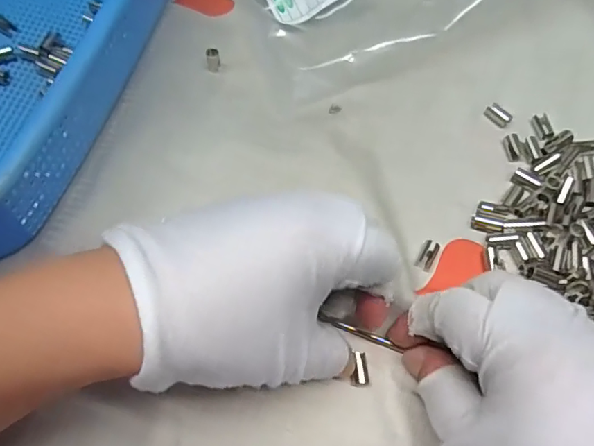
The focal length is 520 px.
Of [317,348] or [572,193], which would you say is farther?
[572,193]

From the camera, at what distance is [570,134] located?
29.8cm

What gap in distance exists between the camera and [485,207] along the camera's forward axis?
0.280 m

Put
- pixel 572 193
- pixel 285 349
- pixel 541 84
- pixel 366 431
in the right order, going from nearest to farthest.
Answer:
pixel 285 349, pixel 366 431, pixel 572 193, pixel 541 84

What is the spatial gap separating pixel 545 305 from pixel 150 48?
0.264m

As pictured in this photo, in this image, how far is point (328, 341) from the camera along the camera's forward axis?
215mm

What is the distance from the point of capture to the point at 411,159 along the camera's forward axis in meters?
0.295

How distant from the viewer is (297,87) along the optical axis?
311 millimetres

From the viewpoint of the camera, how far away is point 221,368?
0.178 meters

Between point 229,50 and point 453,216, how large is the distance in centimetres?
17.0

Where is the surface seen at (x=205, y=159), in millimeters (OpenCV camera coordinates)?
(-51, -35, 285)

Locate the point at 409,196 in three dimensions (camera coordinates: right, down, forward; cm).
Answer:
(6.1, -1.4, 28.5)

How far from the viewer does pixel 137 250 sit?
17.5cm

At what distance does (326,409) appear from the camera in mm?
238

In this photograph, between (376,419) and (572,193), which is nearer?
(376,419)

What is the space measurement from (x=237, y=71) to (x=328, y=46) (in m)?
0.058

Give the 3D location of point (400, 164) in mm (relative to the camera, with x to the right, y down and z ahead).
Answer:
(58, -33, 292)

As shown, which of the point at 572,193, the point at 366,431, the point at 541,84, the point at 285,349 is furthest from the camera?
the point at 541,84

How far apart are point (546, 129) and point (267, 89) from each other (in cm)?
16.3

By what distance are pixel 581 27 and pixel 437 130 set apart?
11.7cm

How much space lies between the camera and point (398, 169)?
0.291 meters

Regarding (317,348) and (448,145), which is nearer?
(317,348)

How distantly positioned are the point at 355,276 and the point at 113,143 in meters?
0.171
